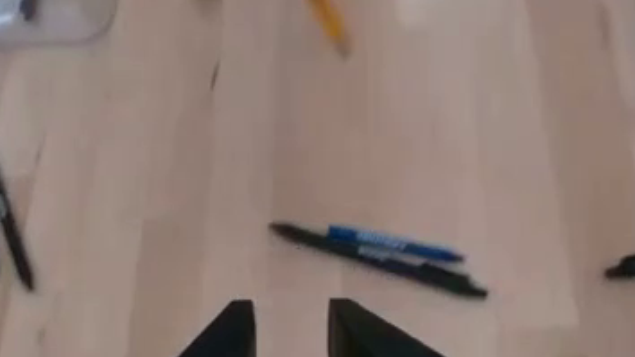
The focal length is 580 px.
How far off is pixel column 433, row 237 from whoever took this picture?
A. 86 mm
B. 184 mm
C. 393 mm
C
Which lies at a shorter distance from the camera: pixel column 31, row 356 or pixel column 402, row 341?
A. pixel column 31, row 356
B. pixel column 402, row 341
B
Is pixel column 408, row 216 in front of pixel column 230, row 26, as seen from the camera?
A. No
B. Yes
B
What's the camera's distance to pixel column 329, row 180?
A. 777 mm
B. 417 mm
B
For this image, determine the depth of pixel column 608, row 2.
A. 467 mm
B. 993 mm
A
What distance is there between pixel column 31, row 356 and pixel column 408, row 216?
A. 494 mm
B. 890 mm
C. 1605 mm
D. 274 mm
D
